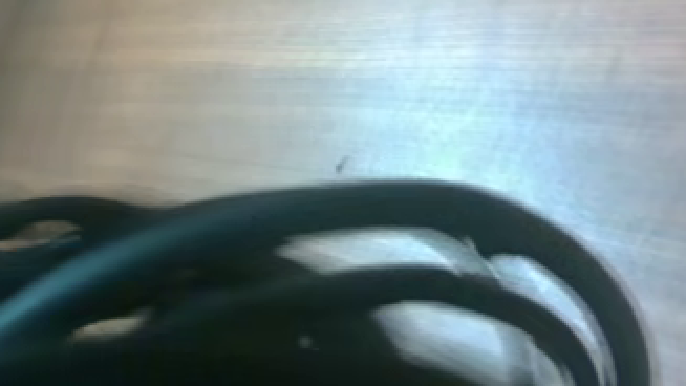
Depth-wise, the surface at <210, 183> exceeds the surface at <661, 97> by 16.2 cm.
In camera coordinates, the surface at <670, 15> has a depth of 28.0 cm.
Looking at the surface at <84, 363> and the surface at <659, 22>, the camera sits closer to the surface at <84, 363>.
